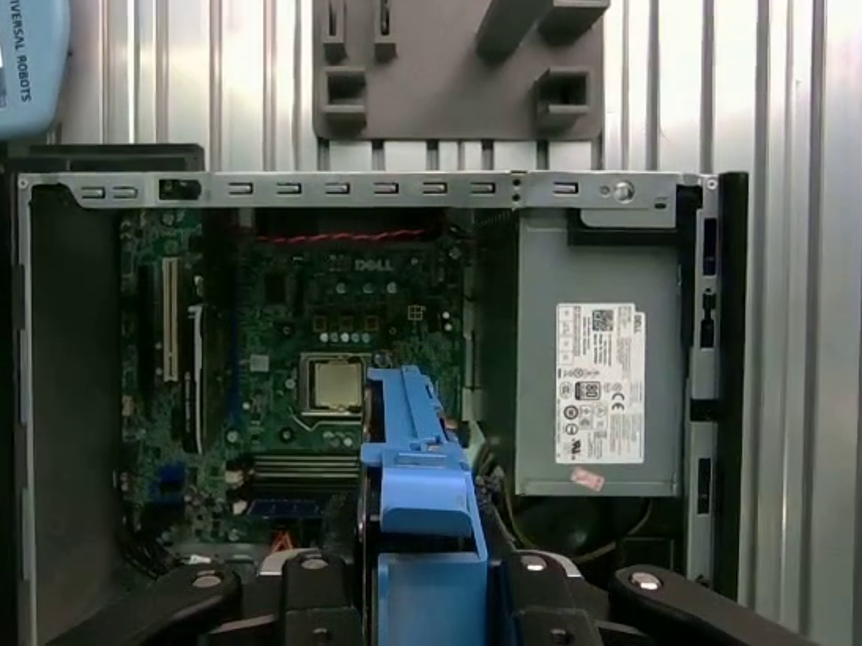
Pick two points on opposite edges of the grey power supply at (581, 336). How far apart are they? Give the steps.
Actual size ≈ 12.0 cm
Edges: (581, 246), (581, 493)
Size in pixels = 493 − 246 = 247 px
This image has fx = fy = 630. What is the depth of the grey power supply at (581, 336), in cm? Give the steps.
Depth = focal length × actual size / size in pixels = 630 × 12.0 / 247 = 30.6 cm
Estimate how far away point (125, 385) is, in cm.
44.3
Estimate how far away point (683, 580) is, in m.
0.105
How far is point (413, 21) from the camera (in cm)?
44.0
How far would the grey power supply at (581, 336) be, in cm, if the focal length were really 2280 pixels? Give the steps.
Depth = focal length × actual size / size in pixels = 2280 × 12.0 / 247 = 110.8 cm
